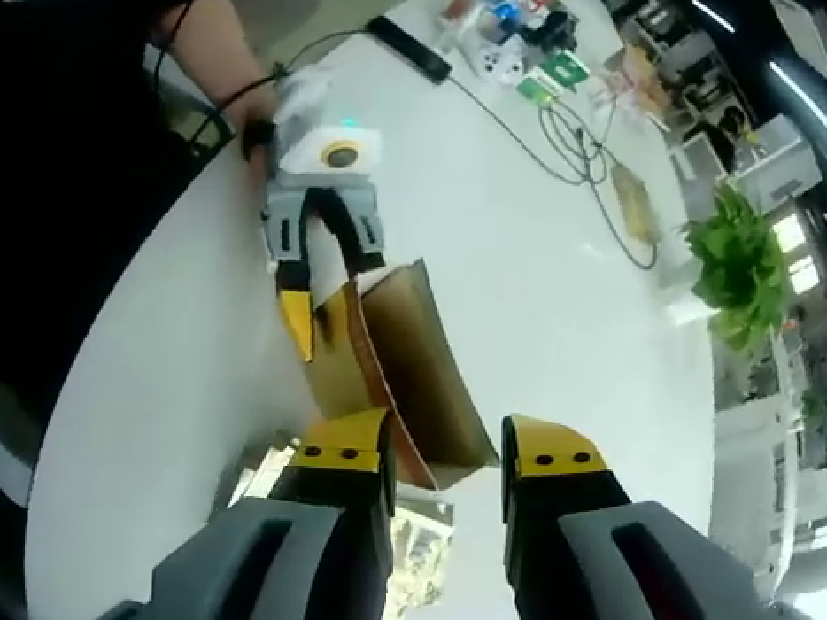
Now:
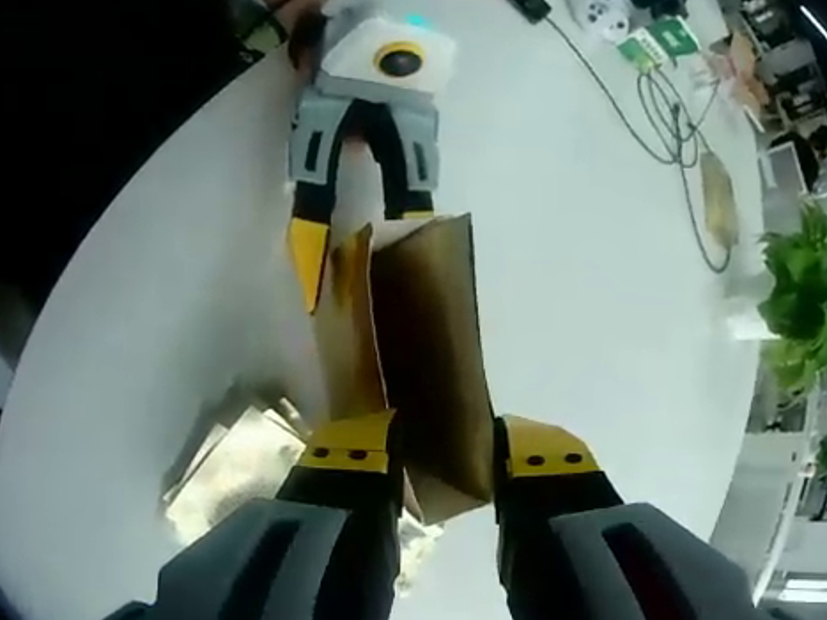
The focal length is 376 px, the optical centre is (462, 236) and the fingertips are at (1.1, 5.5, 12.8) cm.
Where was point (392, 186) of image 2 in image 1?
[349, 252]
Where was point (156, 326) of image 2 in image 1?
[174, 395]
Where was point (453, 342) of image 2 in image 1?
[432, 365]
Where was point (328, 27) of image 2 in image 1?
[278, 132]
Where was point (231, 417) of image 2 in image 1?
[255, 460]
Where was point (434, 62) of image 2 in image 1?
[367, 152]
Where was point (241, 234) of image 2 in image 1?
[235, 311]
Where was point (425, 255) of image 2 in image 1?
[391, 300]
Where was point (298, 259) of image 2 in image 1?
[291, 321]
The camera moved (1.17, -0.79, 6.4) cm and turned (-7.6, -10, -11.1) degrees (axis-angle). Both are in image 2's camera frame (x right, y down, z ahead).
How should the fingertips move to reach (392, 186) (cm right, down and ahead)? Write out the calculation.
Same point in image 1: (349, 252)
Lens distortion: too large to triangulate
Depth ≈ 22.6 cm
Right of the camera = (x − centre x) × depth / focal length = (392 − 462) × 22.6 / 376 = -4.2 cm
Down from the camera = (y − centre y) × depth / focal length = (186 − 236) × 22.6 / 376 = -3.0 cm
From the fingertips = (right, down, depth) − fingertips = (-4.2, -3.0, 22.6) − (1.1, 5.5, 12.8) = (-5.3, -8.5, 9.8) cm
Would closing now pinch that exact spot? no
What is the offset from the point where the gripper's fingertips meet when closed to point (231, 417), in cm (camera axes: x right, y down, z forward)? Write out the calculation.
Same point in image 1: (255, 460)
Lens distortion: too large to triangulate
Depth ≈ 18.6 cm
Right of the camera ≈ -14.8 cm
Down from the camera ≈ 11.6 cm
From the fingertips = (right, down, depth) − fingertips = (-14.8, 11.6, 18.6) − (1.1, 5.5, 12.8) = (-15.9, 6.1, 5.8) cm
Would closing now pinch that exact spot? no
